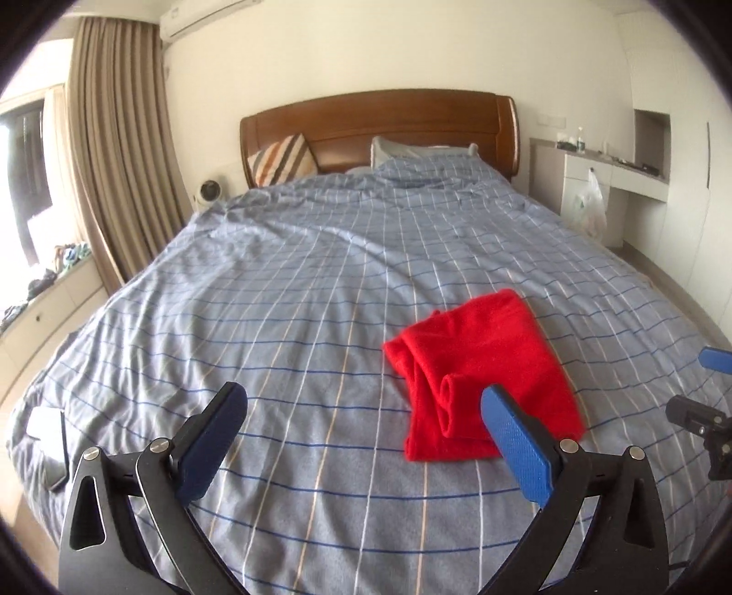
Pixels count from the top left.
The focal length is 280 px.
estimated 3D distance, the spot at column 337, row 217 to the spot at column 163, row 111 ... 2.02 meters
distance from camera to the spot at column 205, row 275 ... 0.62 meters
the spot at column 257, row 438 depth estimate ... 0.26 meters
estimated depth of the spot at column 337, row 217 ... 0.90 meters
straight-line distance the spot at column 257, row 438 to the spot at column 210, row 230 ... 0.94 meters
